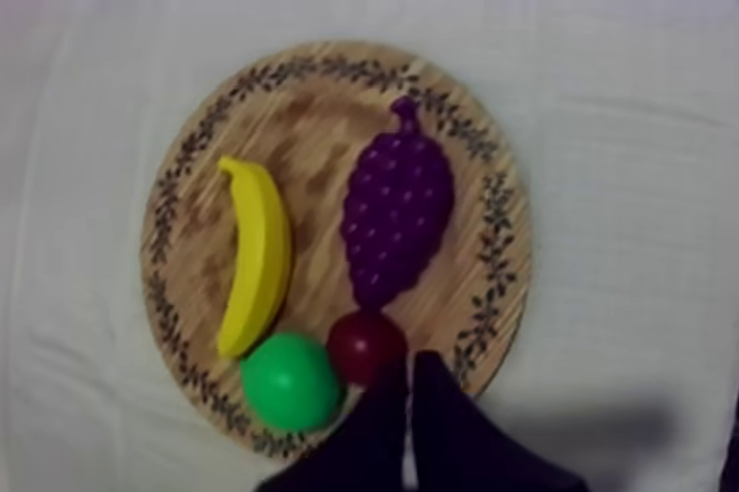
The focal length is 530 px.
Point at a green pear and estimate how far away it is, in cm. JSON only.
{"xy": [289, 383], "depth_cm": 33.2}
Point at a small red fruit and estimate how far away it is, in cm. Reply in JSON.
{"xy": [367, 345], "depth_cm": 33.3}
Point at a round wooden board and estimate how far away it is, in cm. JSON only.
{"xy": [183, 205], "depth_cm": 42.7}
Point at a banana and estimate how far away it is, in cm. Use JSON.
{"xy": [254, 251], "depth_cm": 37.1}
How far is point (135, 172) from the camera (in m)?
0.456
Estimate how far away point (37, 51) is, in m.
0.499
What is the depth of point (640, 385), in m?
0.323
